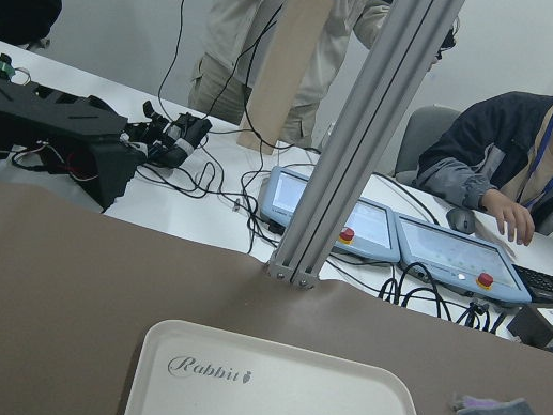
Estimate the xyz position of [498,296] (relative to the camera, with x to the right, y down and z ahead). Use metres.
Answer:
(0.456, 0.183, 1.013)

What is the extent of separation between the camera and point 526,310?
95.5 centimetres

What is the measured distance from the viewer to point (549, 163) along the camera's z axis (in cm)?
143.5

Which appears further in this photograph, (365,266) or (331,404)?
(365,266)

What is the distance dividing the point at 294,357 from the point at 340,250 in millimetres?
429

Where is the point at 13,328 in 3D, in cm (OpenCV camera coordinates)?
(-24.7, 11.4, 47.4)

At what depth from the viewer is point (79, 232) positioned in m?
0.61

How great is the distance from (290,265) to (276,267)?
0.062 feet

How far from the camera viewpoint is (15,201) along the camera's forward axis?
0.62 m

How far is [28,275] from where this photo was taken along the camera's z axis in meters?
0.53

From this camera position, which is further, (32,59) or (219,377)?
(32,59)

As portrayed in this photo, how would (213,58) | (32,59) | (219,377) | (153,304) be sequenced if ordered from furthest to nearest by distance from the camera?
(213,58), (32,59), (153,304), (219,377)

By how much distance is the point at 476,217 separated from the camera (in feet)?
4.63

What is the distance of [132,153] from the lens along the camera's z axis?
83.2 centimetres

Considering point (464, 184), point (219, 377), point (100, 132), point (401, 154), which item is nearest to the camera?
point (219, 377)

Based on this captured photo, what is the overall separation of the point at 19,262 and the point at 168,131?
0.53m

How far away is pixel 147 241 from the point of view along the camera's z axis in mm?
645

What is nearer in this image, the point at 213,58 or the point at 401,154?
the point at 213,58

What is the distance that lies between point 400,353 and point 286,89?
0.71 meters

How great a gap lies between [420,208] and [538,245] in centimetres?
39.2

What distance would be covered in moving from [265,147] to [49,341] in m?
0.83

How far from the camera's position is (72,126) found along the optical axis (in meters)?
0.77

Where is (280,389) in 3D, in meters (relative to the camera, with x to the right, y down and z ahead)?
(0.005, 0.191, 0.525)
